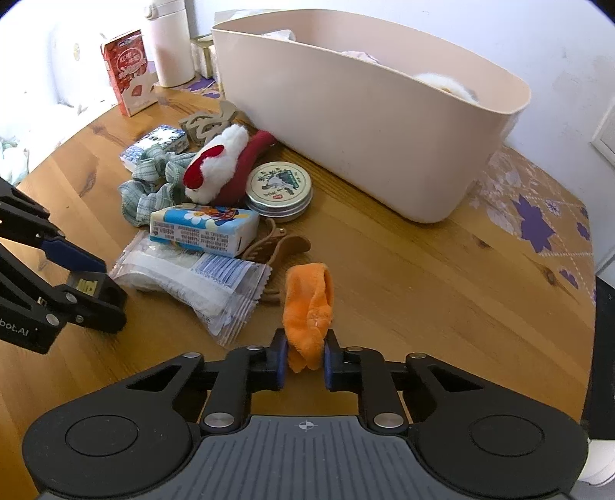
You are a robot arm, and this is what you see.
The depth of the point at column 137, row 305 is 0.168 m.
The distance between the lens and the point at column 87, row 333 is 0.155 m.
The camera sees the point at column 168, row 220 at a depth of 0.156 m.
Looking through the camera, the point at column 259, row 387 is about 0.088 m away.
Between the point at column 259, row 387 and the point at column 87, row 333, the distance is 0.154 m.
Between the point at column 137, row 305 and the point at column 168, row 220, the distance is 0.063 m.
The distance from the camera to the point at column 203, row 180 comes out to 0.170 m.
